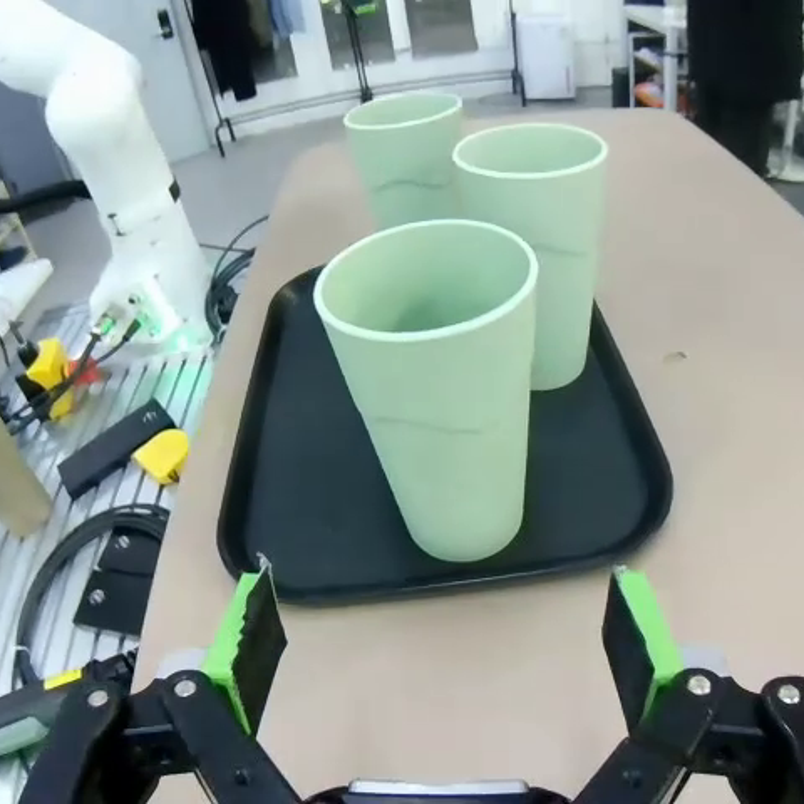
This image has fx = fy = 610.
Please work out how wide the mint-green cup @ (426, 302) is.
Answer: 7.3 cm.
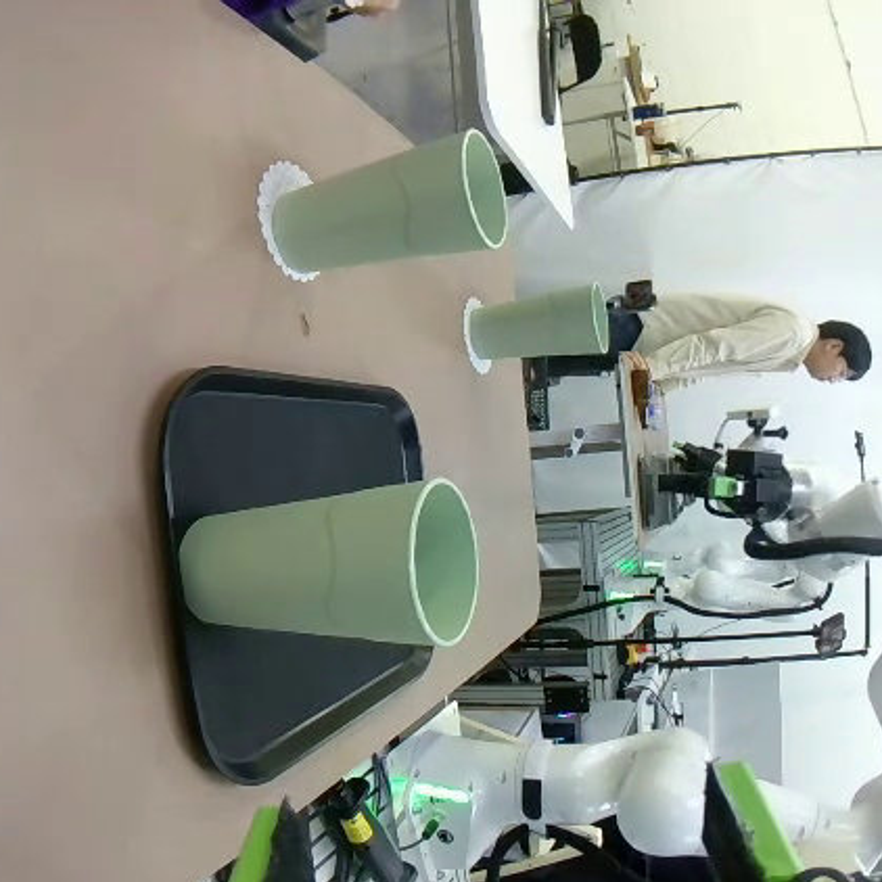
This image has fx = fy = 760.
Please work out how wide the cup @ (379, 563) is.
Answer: 7.0 cm.
